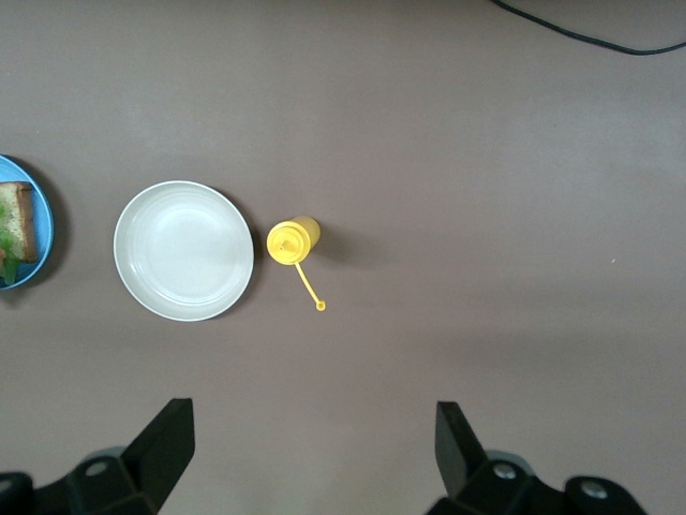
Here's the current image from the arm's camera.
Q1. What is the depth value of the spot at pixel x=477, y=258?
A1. 587 mm

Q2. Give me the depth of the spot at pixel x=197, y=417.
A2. 647 mm

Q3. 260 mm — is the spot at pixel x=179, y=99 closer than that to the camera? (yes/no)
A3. no

